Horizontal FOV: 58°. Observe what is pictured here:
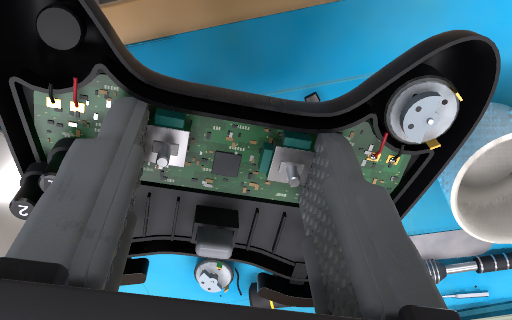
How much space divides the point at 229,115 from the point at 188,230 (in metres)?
0.05

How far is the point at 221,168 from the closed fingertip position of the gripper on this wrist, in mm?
6

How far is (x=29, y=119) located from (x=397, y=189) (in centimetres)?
12.5

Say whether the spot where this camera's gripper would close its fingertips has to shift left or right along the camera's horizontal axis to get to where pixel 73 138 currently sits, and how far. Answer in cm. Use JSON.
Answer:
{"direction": "left", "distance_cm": 4.9}

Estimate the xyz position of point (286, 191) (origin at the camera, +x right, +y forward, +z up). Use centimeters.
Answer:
(1.1, 16.3, -1.1)

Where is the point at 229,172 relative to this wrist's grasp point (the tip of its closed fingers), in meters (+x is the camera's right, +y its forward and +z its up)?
(0.000, 0.003, -0.007)

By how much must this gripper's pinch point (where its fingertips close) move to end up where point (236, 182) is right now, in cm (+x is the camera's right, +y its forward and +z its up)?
(0.2, 0.6, -1.0)

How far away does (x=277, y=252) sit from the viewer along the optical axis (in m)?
0.17

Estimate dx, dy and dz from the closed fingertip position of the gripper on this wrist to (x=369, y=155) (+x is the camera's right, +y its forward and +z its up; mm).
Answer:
(48, 3, -1)

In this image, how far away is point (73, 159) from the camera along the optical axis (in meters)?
0.11

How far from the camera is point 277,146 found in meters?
0.15

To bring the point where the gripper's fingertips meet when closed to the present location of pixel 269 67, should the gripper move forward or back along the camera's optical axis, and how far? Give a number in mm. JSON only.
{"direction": "forward", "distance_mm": 79}

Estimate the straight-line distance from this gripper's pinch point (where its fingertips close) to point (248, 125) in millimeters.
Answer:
12

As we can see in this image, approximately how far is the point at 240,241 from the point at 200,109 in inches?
2.18

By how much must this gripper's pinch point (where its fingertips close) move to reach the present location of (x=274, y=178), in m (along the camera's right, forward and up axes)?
(0.015, -0.001, -0.009)

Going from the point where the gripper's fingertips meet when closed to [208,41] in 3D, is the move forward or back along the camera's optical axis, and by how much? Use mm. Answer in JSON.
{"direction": "forward", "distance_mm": 74}

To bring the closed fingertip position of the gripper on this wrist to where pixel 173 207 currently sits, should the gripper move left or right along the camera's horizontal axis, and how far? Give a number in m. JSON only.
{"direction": "left", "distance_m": 0.020}

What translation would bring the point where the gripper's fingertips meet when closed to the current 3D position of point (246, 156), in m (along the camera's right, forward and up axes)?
(0.006, 0.001, -0.001)

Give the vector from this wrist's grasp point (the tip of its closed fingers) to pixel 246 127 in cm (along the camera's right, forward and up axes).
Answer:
(0.6, -0.4, 0.8)

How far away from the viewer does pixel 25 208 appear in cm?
13.5
